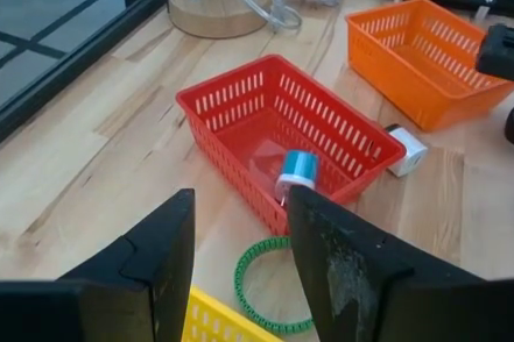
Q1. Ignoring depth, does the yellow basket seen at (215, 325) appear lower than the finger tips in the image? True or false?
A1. True.

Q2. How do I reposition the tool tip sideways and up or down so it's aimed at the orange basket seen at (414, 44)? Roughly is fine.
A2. Go 231 mm right and 5 mm up.

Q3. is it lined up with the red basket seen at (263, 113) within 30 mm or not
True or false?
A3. false

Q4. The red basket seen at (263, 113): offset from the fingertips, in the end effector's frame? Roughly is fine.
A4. The fingertips will meet the red basket seen at (263, 113) after a gripper-frame move of 42 mm right, 53 mm down and 269 mm forward.

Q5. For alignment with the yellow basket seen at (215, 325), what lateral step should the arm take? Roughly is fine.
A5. For the yellow basket seen at (215, 325): 8 mm left.

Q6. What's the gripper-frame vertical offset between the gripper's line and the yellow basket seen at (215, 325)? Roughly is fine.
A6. 111 mm down in the tool frame.

